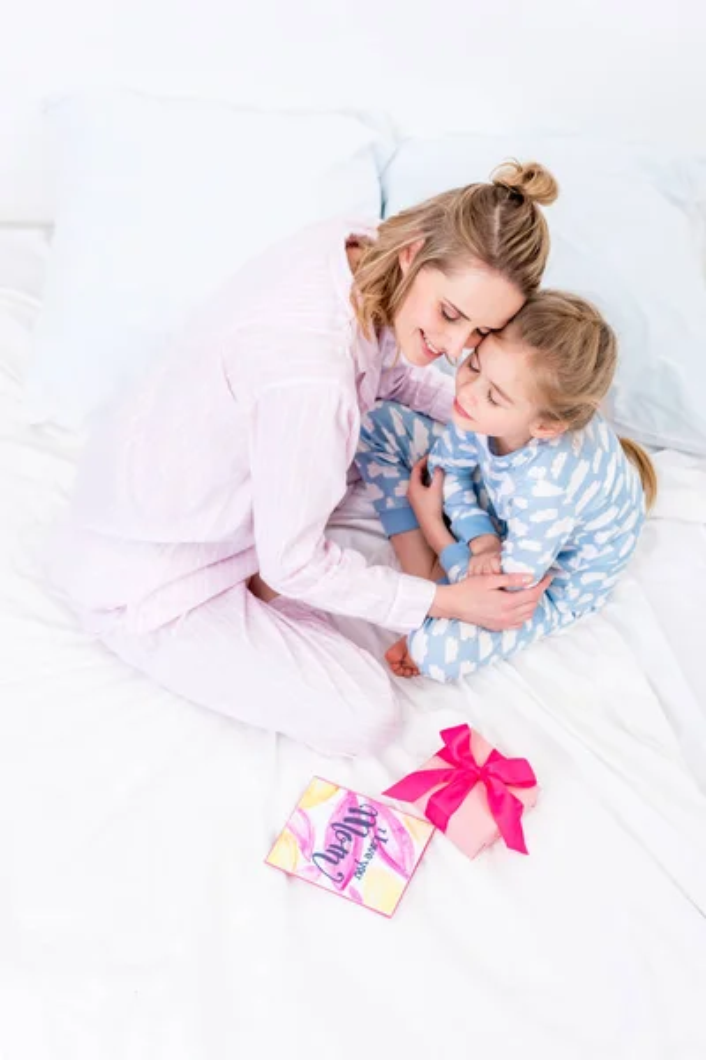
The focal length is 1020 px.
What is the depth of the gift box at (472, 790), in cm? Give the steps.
Edges: (413, 772), (526, 855)
Actual span ≈ 16.6 cm
Apparent span = √((526 − 413)² + (855 − 772)²) = 140 px
Distance = focal length × actual span ÷ apparent span = 1020 × 16.6 ÷ 140 = 120.9 cm
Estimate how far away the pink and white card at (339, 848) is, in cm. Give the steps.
Edges: (287, 817), (416, 872)
Actual span ≈ 16.1 cm
Apparent span = √((416 − 287)² + (872 − 817)²) = 140 px
Distance = focal length × actual span ÷ apparent span = 1020 × 16.1 ÷ 140 = 117.3 cm
